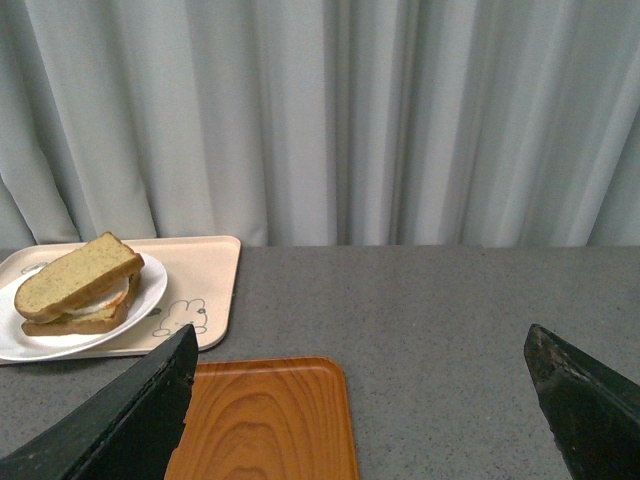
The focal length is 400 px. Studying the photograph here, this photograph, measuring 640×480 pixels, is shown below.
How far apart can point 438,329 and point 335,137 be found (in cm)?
32.4

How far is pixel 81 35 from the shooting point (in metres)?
0.52

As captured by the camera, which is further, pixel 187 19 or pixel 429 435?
pixel 187 19

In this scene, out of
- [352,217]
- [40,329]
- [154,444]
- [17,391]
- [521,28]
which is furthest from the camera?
[352,217]

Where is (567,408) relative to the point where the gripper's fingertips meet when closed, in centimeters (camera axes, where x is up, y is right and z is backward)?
(-1.2, 4.5, 1.6)

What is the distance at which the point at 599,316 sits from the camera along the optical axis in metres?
0.54

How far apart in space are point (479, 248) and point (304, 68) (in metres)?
0.42

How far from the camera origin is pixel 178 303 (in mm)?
562

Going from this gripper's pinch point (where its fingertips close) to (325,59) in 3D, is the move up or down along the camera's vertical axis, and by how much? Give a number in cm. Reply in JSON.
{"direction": "up", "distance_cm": 28.1}

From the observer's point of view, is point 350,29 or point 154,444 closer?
point 154,444

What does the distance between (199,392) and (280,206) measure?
1.126 feet

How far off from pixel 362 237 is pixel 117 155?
0.42 meters

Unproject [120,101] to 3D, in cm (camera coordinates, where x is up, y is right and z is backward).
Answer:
(20.9, -29.2, -57.7)

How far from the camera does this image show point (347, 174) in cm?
67.0

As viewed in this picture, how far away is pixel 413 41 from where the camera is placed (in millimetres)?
570

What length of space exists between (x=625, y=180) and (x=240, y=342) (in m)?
0.67

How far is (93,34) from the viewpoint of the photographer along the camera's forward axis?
52.3cm

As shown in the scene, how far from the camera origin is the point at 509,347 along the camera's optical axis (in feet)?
1.60

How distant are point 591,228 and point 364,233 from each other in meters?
0.40

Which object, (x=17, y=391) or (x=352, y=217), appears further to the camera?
(x=352, y=217)

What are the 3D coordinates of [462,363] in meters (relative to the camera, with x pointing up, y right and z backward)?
(-0.139, 0.166, -0.465)

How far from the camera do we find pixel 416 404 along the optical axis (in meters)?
0.42

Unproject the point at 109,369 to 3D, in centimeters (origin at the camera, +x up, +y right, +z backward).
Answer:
(-14.6, -24.6, -46.1)

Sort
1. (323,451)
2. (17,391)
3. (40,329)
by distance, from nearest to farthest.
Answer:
(323,451) → (17,391) → (40,329)

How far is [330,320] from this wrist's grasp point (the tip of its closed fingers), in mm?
440

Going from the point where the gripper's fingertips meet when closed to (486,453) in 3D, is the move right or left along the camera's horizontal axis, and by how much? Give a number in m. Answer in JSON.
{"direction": "right", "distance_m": 0.148}

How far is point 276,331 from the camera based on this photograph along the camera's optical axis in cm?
51.5
